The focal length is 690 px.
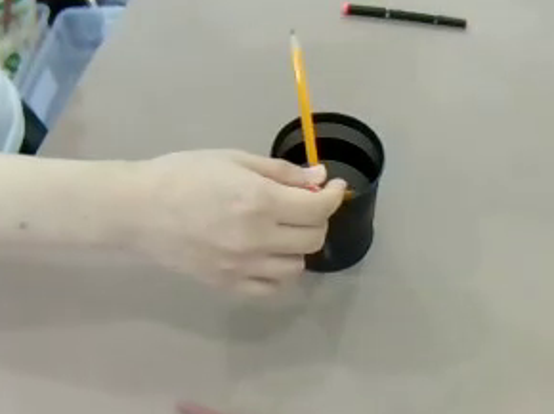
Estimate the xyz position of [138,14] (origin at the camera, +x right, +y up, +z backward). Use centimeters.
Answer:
(-15.5, 21.8, -75.0)

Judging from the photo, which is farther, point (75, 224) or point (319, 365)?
point (319, 365)

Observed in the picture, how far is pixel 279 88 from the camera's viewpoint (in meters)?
0.675

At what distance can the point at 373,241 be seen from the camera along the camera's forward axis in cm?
57.4

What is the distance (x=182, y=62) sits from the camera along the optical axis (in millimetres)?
703

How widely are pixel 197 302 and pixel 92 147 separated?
199mm

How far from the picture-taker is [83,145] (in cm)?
64.5

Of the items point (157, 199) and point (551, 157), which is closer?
point (157, 199)

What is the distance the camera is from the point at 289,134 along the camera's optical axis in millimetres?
517

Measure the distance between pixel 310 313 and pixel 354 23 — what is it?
1.129 feet

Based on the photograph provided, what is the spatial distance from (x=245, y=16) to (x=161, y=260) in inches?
15.50

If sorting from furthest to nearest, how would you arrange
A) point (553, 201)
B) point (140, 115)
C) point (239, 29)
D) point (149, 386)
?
point (239, 29)
point (140, 115)
point (553, 201)
point (149, 386)

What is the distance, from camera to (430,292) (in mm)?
543

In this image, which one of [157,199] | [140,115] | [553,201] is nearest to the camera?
[157,199]

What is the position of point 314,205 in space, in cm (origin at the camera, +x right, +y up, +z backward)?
(2.3, 0.1, -42.4)

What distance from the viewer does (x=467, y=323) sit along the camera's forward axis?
1.728 ft

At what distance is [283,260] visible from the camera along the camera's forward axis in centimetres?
43.8

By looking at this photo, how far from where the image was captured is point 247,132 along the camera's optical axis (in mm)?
644

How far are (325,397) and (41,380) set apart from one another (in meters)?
0.223

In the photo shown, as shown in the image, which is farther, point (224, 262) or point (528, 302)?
point (528, 302)

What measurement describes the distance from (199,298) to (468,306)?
216mm

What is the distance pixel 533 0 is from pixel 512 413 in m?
0.499

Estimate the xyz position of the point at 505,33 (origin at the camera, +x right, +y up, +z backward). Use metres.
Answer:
(0.245, 0.196, -0.719)
